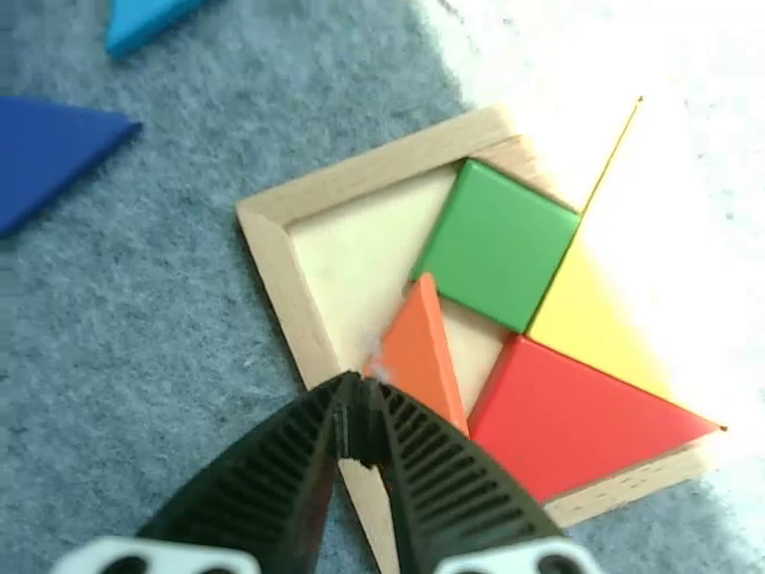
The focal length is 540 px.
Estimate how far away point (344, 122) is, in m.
0.15
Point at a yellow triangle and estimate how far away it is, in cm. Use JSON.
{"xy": [592, 313], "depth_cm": 15.1}
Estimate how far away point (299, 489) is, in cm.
8.8
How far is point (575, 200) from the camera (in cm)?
14.7
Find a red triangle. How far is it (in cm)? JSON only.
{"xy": [574, 413], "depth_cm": 15.4}
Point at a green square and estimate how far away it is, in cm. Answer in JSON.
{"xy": [496, 243], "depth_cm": 14.6}
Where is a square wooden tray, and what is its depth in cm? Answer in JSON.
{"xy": [273, 273], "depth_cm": 14.6}
